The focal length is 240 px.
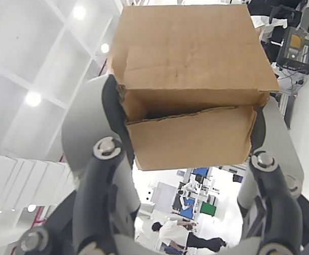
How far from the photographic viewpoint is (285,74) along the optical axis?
2.978 meters

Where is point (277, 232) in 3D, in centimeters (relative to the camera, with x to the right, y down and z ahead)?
(3.5, 3.0, 6.7)

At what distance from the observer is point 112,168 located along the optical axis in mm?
85

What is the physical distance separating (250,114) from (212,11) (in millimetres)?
70

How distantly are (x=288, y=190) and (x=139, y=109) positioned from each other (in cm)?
7.1

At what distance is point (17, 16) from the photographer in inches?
232.75

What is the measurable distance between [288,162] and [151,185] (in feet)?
31.855

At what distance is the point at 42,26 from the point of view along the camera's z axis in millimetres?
6582

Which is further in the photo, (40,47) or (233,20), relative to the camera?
(40,47)

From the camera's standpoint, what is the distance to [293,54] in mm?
2747

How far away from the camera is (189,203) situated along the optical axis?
8198 millimetres

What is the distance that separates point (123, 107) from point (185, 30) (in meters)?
0.057

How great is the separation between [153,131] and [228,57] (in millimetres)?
52

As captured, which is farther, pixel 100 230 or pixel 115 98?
pixel 115 98

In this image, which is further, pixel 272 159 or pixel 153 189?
pixel 153 189

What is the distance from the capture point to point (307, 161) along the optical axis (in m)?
2.239

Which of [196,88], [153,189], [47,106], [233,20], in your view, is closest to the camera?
[196,88]

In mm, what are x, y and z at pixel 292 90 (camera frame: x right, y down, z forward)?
(1903, -491, 3102)

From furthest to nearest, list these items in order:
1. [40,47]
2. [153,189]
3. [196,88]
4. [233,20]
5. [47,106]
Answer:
[153,189], [47,106], [40,47], [233,20], [196,88]

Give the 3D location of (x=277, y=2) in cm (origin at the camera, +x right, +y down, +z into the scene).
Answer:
(209.6, -213.3, 369.4)

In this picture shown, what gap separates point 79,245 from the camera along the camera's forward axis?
70 millimetres

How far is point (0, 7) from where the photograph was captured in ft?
17.981

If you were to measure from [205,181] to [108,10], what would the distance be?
674.4 centimetres
